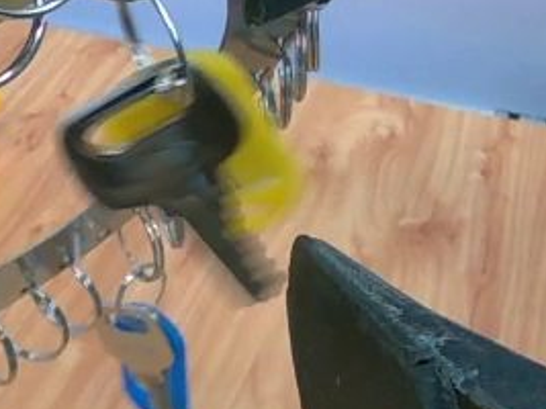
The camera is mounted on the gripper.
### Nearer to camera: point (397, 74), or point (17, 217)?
point (17, 217)

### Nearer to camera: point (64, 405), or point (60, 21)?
point (64, 405)

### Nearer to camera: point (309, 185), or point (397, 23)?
point (309, 185)

